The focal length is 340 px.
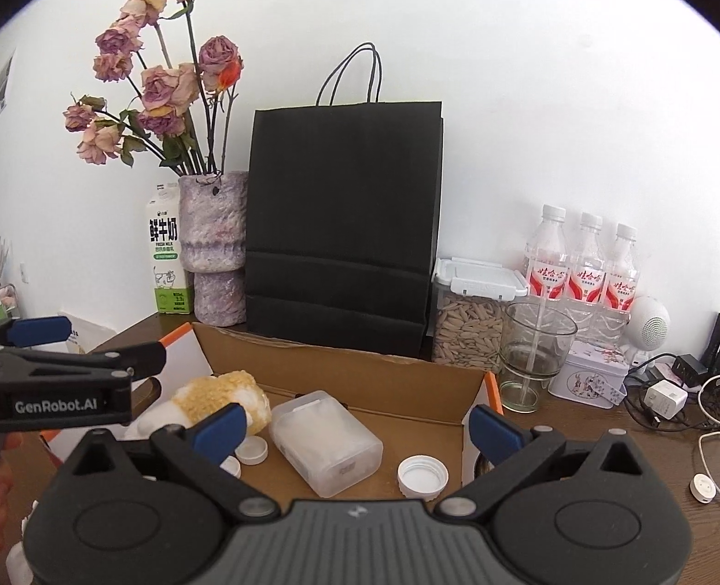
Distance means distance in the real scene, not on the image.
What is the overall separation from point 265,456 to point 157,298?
1.385ft

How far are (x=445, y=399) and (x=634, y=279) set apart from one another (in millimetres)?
337

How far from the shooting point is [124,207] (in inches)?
25.29

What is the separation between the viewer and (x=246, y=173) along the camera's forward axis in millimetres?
460

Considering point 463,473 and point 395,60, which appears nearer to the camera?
point 463,473

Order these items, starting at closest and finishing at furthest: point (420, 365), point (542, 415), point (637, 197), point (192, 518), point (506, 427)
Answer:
1. point (192, 518)
2. point (506, 427)
3. point (420, 365)
4. point (542, 415)
5. point (637, 197)

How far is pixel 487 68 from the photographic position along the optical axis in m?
0.390

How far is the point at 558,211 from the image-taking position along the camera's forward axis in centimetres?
39.0

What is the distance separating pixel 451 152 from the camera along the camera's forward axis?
44.6 cm

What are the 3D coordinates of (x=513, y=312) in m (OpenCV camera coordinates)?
(0.179, 0.020, 0.372)

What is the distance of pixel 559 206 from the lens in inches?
16.62

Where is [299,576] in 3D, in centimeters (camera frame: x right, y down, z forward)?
(-0.9, 4.0, 3.5)

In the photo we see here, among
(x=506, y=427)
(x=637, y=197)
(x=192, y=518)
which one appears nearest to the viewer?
(x=192, y=518)

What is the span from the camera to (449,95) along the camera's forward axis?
1.380 feet

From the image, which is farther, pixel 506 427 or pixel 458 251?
pixel 458 251

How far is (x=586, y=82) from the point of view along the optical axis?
1.144ft

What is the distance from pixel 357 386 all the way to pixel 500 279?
219mm

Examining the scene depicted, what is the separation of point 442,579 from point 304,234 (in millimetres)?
418

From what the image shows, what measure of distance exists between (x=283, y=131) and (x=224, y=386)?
32.2 cm

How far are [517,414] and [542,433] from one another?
12.01 inches

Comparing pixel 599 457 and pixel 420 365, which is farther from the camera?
pixel 420 365

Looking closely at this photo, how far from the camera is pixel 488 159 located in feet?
1.428

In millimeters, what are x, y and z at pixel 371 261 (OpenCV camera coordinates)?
(14, -37, 409)
